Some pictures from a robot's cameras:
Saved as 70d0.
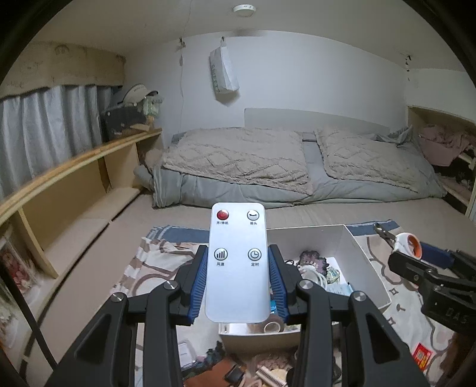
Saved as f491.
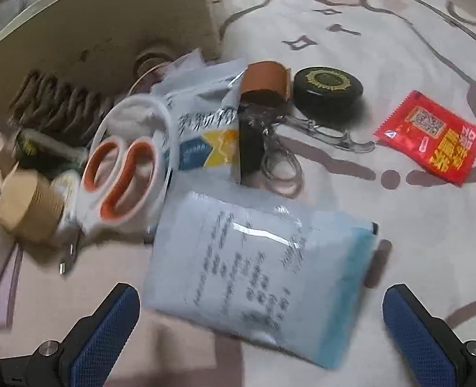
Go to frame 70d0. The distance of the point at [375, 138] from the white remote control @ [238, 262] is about 1350 mm.
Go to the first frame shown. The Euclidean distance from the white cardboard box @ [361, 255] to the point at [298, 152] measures 641 mm.
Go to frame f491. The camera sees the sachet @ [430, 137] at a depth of 147 mm.
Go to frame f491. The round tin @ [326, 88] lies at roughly 166 mm from the camera.
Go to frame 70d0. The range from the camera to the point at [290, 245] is 444 mm.
